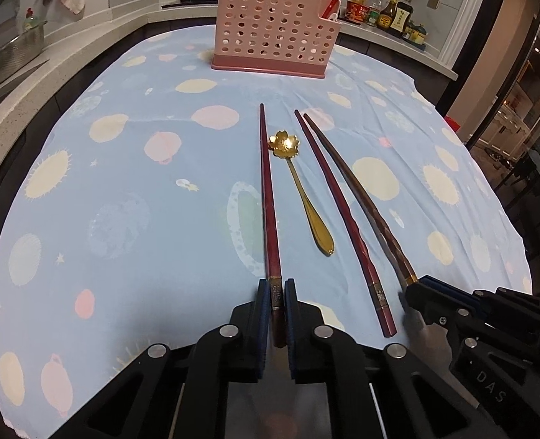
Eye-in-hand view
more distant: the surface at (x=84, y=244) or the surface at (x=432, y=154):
the surface at (x=432, y=154)
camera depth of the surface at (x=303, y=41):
277mm
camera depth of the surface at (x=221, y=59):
288mm
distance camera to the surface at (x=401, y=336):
128mm
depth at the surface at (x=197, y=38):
381mm
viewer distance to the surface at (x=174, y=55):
318mm
